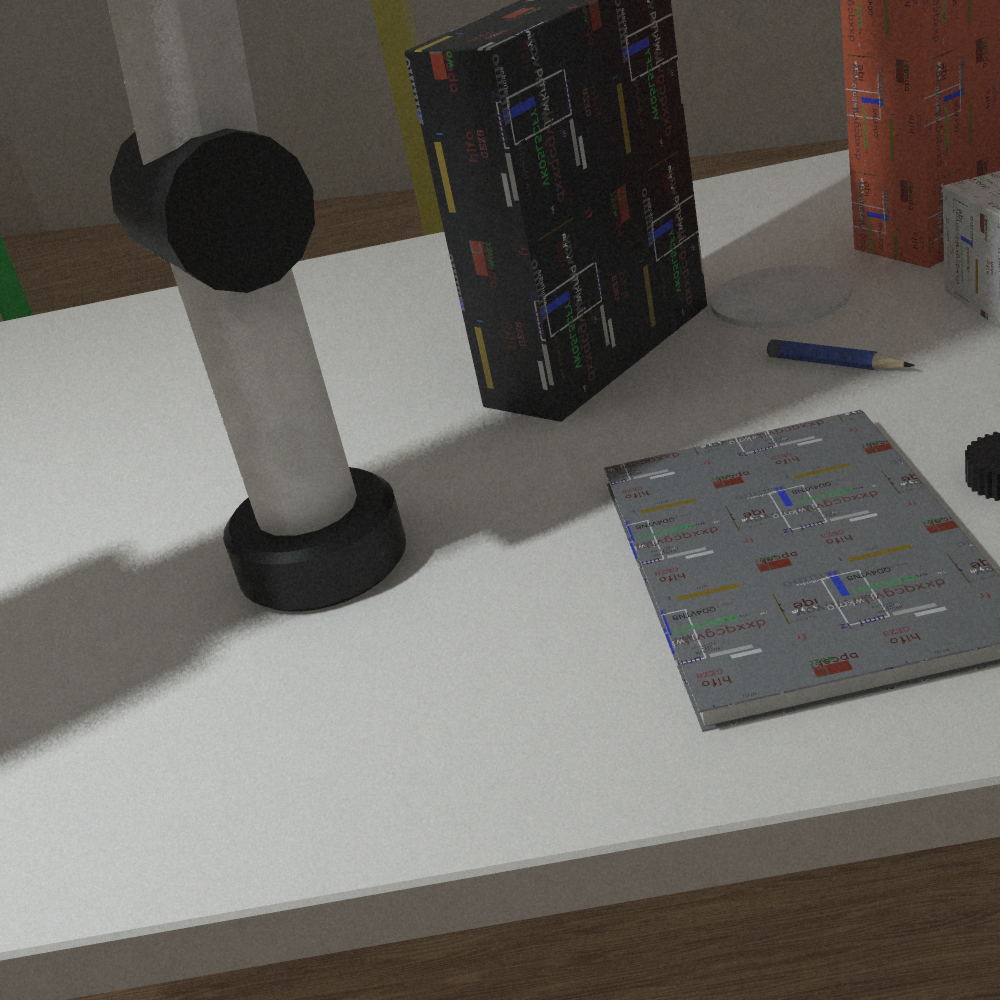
What is the distance between the camera and the pencil at x=832, y=355?
Options: 75.0 centimeters | 33.8 centimeters | 50.4 centimeters | 22.7 centimeters
Answer:
75.0 centimeters
What is the distance between the camera and the box at x=562, y=192?
Options: 71.9 centimeters | 37.0 centimeters
Answer:
71.9 centimeters
What is the distance between the camera and the point at x=210, y=503?
Options: 322.7 centimeters | 75.7 centimeters | 156.3 centimeters
Answer:
75.7 centimeters
What is the distance between the camera and the point at x=314, y=989?
Options: 133.6 centimeters | 232.5 centimeters | 76.7 centimeters
Answer:
133.6 centimeters
